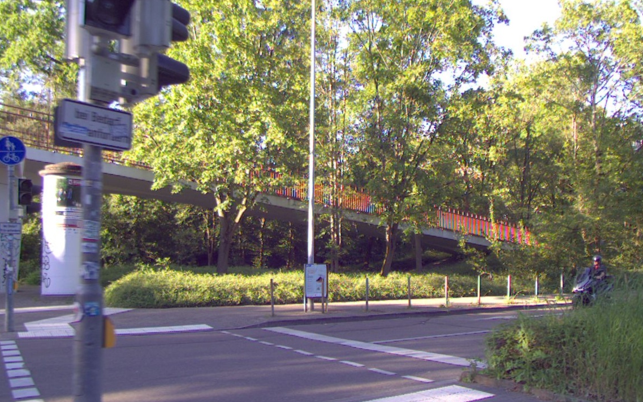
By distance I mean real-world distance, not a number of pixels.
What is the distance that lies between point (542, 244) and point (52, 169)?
21481 millimetres

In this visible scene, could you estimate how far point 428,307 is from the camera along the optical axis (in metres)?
16.1

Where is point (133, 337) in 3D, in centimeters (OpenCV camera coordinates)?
(-344, 239, 990)

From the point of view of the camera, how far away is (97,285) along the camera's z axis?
18.5 metres

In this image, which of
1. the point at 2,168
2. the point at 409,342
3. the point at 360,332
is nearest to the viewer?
the point at 409,342

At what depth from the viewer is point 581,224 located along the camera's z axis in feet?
86.3

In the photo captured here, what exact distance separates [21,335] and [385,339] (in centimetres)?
683

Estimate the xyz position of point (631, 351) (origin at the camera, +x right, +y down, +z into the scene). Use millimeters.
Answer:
(2958, 1389, 5364)

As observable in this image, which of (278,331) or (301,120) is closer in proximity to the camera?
(278,331)

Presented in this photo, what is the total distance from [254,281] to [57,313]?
588 cm

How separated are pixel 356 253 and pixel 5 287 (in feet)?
76.7

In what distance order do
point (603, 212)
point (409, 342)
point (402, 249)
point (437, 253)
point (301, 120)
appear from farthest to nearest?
point (402, 249) > point (437, 253) > point (603, 212) > point (301, 120) > point (409, 342)

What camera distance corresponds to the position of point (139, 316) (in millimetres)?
12707

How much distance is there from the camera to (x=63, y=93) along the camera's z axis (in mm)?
3130

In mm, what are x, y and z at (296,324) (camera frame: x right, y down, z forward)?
(-569, 2688, 12423)

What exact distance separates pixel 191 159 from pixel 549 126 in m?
32.3

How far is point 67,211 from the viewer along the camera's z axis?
1690 centimetres

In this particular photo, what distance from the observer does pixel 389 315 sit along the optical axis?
14.6m

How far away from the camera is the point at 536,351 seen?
5.70 metres

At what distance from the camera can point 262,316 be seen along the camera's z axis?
507 inches

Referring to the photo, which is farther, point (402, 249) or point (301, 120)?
point (402, 249)

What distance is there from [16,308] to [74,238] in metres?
3.55

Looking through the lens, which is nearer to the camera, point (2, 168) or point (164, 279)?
point (164, 279)
